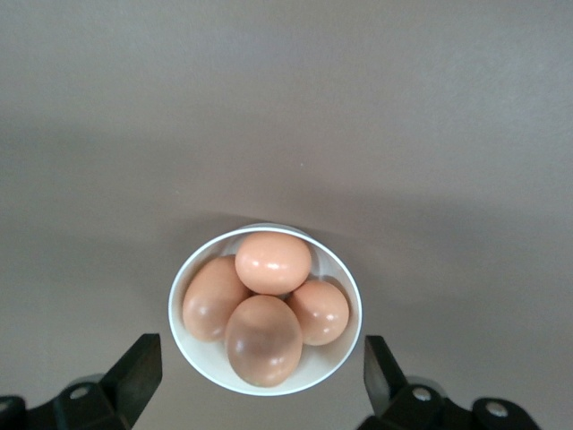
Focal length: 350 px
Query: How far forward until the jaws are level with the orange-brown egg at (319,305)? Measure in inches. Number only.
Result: 1.9
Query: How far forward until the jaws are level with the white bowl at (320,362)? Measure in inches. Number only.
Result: 2.4
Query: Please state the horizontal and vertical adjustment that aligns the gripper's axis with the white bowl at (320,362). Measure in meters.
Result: 0.033 right; 0.045 down
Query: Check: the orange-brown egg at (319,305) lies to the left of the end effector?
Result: No
